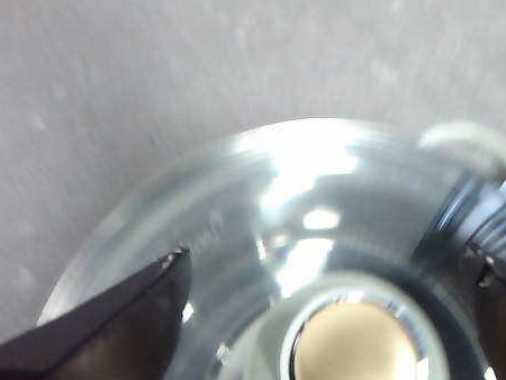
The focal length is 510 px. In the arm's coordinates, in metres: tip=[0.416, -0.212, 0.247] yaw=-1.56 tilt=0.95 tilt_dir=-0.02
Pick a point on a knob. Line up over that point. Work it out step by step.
Knob: pixel (355, 359)
Where the gripper would land: (322, 312)
Offset right in the image ~ 0.011 m
Offset up in the image ~ -0.015 m
Image right, in the arm's axes = (cos(yaw), sin(yaw)) = (cos(-1.56), sin(-1.56)) = (0.011, -1.000)
Image up, in the arm's axes = (-sin(yaw), cos(yaw)) = (1.000, 0.011)
Move = offset right * image right + offset up * image up = 0.011 * (0.011, -1.000) + (-0.015) * (1.000, 0.011) = (-0.015, -0.011) m
New position = tip + move = (0.416, -0.212) + (-0.015, -0.011) = (0.401, -0.223) m
Distance to move = sqrt((-0.015)**2 + (-0.011)**2) = 0.019 m
Lined up already (within 0.02 m)? 0.019 < 0.02, so yes
